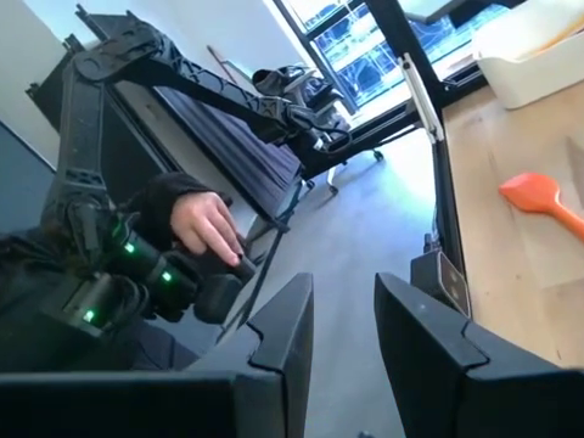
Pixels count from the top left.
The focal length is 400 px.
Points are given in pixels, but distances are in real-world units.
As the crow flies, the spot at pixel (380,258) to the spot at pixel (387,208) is 0.4 m.
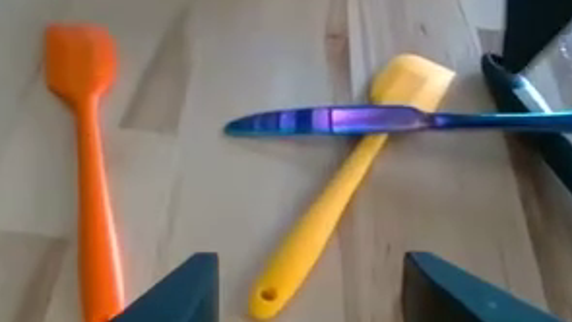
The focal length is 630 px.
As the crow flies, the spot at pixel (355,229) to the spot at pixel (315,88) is 0.1 m.
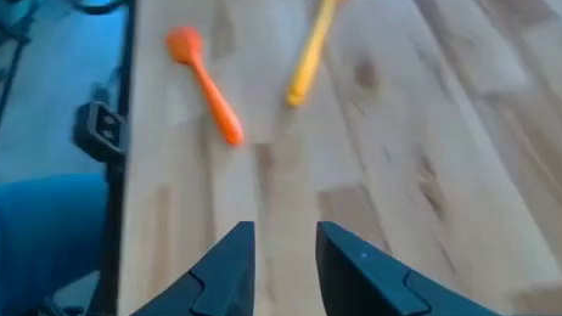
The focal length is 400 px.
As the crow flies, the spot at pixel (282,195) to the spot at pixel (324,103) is 0.1 m.
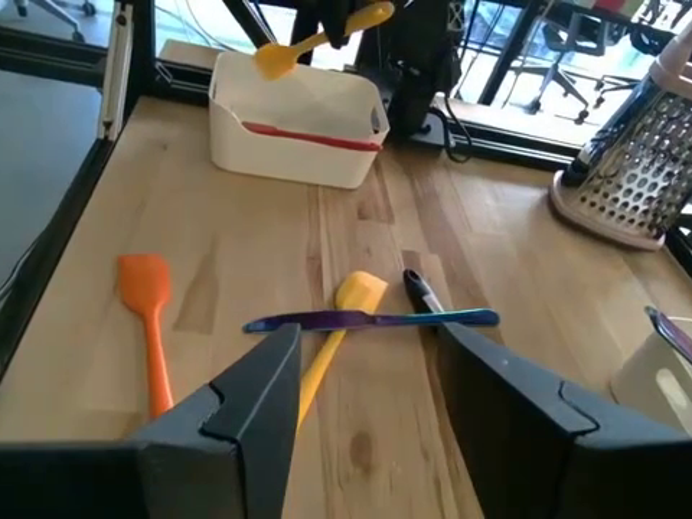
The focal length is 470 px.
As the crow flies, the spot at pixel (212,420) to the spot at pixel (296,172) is 0.5 m.
